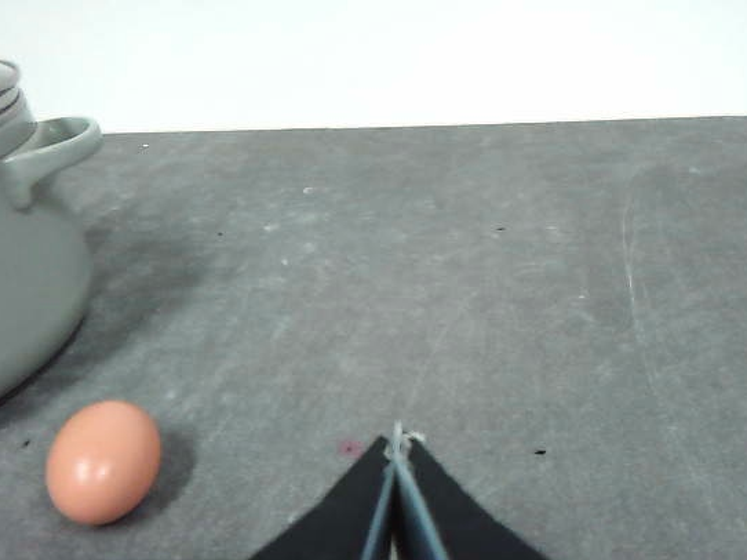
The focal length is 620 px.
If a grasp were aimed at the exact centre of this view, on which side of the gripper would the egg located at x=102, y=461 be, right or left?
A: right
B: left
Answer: B
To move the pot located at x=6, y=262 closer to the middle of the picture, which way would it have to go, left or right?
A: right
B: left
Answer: A
